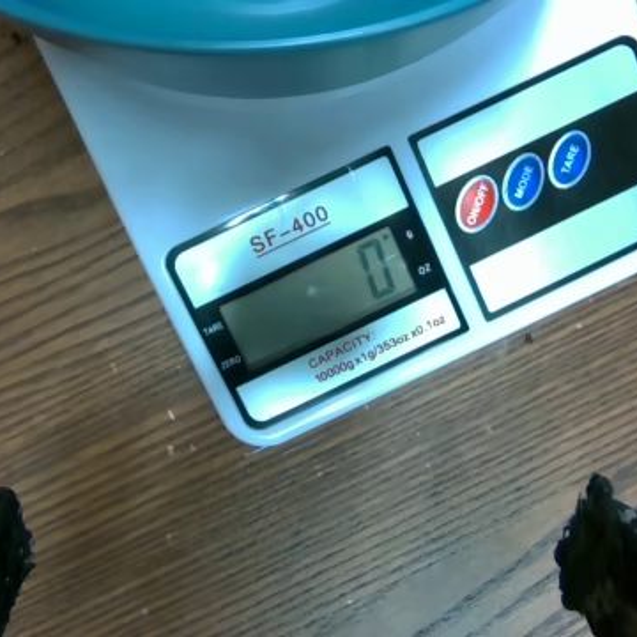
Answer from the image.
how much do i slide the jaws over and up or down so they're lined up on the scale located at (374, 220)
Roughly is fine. 19 millimeters to the right and 27 millimeters up
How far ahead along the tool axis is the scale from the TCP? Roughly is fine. 83 millimeters
